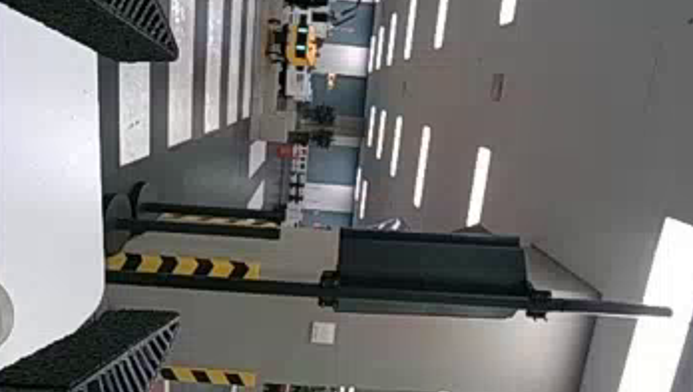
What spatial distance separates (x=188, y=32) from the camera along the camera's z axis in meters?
3.201

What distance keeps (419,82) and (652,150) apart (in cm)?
545.4

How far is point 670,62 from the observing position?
6.812 feet

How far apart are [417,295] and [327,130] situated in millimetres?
9981

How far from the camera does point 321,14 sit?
9189 mm

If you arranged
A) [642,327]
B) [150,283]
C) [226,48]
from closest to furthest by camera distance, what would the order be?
[150,283]
[642,327]
[226,48]

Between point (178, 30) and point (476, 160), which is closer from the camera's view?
point (178, 30)

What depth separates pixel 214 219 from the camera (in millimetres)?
3040

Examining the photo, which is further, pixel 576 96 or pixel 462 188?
pixel 462 188

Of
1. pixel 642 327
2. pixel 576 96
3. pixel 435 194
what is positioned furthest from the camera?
pixel 435 194

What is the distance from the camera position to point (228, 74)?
4631 millimetres

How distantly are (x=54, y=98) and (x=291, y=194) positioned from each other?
1130.3cm

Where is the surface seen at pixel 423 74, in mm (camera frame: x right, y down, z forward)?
(1253, -1997, 7054)

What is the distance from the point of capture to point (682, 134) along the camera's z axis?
1.990m

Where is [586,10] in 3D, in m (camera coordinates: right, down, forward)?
(1.555, -1.204, 2.774)

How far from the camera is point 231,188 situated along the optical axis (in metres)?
5.520

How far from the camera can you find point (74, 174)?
54.6 centimetres

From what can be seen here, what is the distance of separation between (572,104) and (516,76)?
96.1 cm

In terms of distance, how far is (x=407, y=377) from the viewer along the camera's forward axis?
8.174ft

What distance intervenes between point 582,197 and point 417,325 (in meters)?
1.311

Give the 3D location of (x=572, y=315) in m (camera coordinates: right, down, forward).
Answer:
(1.275, 0.674, 2.469)

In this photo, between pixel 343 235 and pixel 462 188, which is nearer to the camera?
pixel 343 235

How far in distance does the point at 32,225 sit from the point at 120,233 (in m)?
2.030
